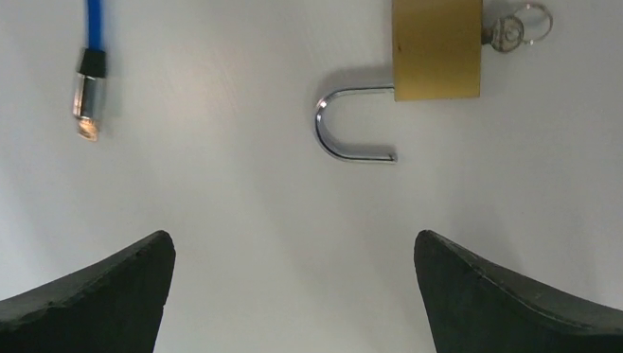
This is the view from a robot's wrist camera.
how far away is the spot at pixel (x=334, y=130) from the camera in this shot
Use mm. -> about 300 mm
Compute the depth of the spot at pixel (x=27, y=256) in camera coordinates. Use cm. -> about 49 cm
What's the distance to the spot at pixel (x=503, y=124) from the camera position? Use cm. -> about 26 cm
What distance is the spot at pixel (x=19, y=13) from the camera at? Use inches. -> about 15 in
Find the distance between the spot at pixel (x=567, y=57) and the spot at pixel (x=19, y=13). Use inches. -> about 18 in
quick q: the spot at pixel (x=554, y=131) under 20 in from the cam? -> yes
